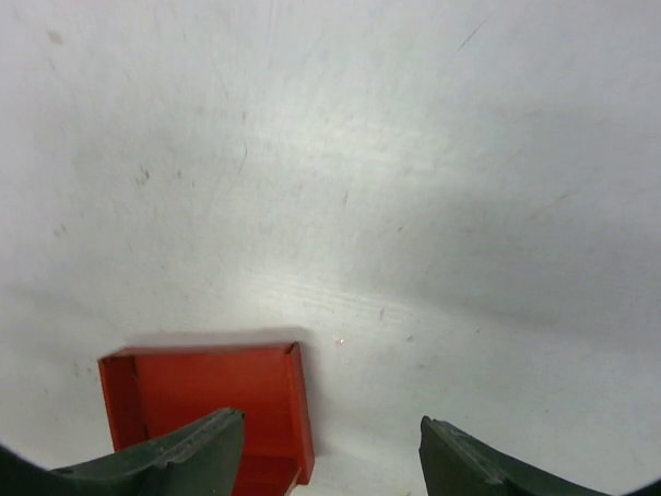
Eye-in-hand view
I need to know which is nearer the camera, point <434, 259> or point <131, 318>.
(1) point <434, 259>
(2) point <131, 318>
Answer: 1
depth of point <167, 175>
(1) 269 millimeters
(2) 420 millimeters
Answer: 1
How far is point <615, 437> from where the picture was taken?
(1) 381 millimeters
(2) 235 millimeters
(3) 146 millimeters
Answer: 2
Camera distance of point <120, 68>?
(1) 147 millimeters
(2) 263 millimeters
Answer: 2
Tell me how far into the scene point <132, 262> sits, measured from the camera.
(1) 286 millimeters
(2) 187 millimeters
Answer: 1
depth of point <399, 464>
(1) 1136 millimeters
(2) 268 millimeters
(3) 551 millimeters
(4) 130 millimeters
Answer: 2
